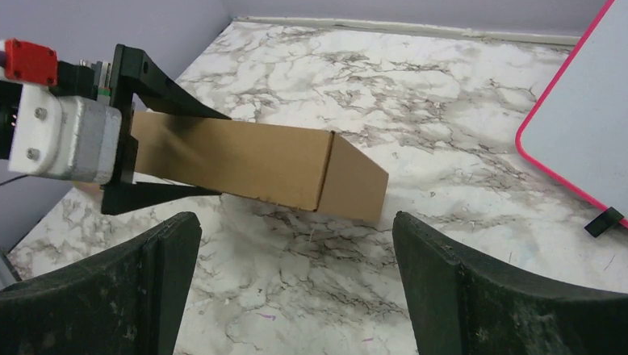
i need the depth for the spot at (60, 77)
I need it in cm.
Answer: 16 cm or so.
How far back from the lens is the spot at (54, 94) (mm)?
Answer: Maybe 168 mm.
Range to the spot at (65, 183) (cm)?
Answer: I'd say 73 cm.
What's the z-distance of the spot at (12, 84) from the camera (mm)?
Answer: It's roughly 222 mm from the lens.
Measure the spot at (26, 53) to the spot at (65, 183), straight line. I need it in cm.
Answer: That's roughly 71 cm.
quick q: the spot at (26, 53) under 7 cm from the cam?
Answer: No.
